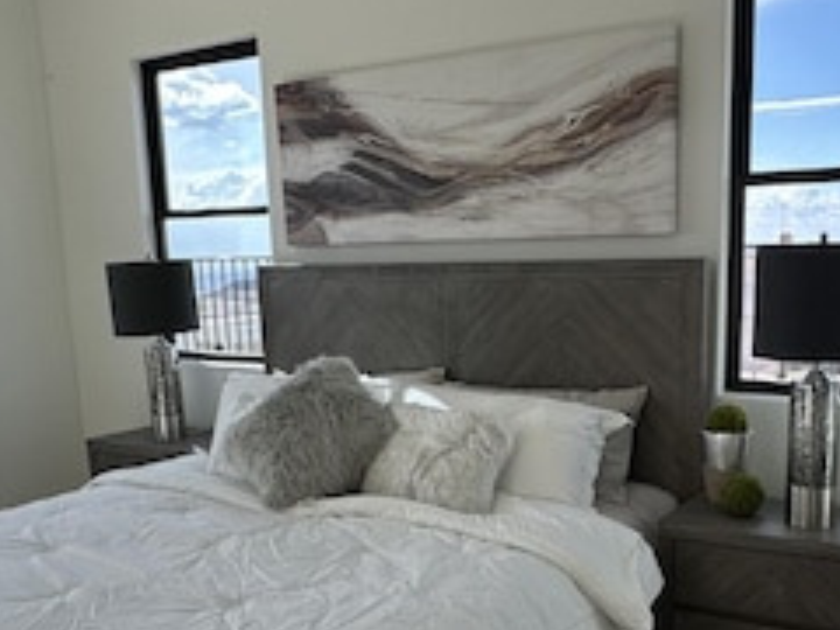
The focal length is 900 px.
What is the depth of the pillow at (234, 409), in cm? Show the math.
Endpoints: (280, 370), (222, 471)
Physical size ≈ 42.0 cm
Apparent size = √((280 - 222)² + (471 - 370)²) = 116 px
Distance from the camera = focal length × physical size / apparent size = 900 × 42.0 / 116 = 325.9 cm
